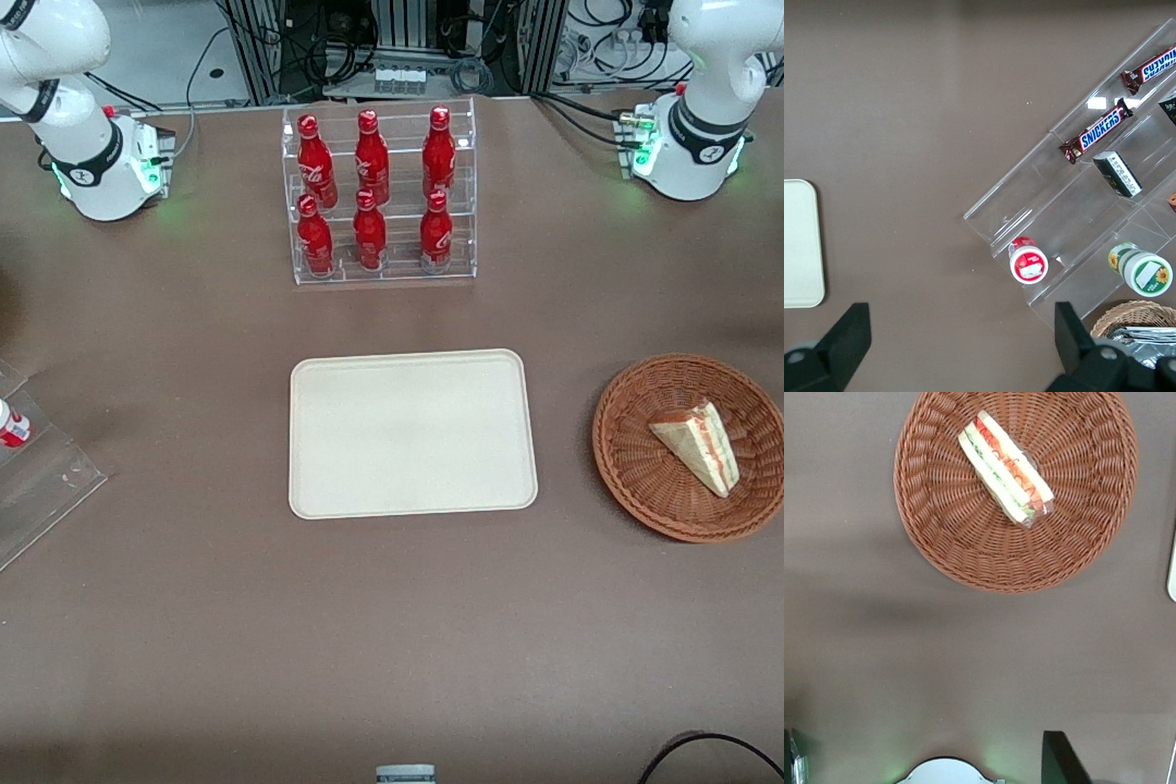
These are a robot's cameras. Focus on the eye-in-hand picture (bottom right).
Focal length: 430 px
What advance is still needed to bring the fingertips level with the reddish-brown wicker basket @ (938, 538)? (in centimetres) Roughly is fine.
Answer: Approx. 42 centimetres.
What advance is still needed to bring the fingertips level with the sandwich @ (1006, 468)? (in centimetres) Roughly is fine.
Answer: Approx. 34 centimetres.
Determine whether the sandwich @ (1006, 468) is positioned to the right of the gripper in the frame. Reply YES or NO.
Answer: YES.
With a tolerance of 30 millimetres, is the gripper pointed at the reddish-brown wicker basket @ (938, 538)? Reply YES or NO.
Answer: NO.
